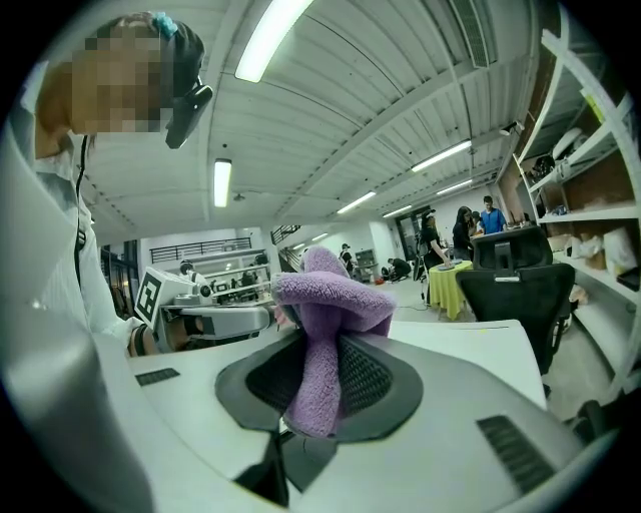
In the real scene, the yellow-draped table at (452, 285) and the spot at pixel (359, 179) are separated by 2.93 m, point to point.
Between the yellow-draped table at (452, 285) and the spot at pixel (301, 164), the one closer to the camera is the yellow-draped table at (452, 285).
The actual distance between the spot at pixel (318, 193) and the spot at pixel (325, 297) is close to 3.85 m.
